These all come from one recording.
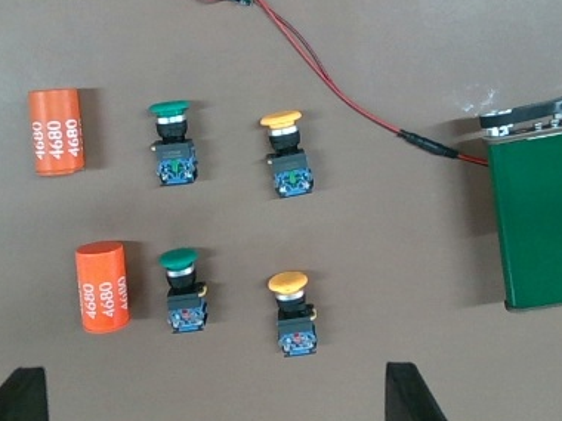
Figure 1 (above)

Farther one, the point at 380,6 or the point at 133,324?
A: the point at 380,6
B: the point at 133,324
B
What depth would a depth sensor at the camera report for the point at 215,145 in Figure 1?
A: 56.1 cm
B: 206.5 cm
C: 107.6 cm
A
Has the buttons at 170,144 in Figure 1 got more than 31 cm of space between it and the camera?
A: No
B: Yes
B
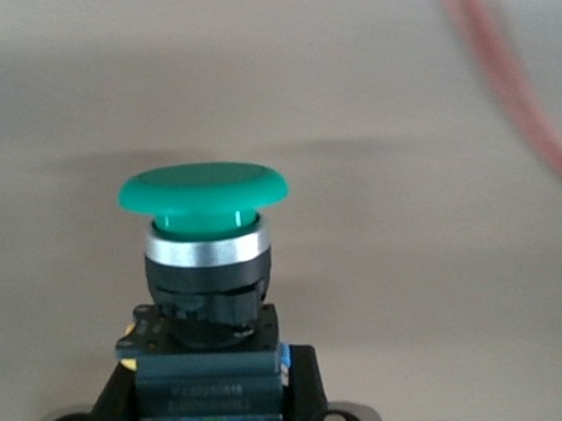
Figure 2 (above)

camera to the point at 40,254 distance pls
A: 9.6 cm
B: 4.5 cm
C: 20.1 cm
C
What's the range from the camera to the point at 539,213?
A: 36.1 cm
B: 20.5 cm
B
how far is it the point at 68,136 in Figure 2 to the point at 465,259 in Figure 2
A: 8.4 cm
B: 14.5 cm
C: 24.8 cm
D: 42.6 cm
B
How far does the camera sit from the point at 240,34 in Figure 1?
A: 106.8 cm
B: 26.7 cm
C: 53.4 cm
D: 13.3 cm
C
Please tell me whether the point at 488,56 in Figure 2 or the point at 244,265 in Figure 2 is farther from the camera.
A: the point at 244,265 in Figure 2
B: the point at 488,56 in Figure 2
B
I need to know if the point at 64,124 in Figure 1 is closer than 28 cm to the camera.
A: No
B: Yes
A
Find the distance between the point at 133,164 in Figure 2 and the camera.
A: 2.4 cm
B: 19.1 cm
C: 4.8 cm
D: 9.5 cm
B
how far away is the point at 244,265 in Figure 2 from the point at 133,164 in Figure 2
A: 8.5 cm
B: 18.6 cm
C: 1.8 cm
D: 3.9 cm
A
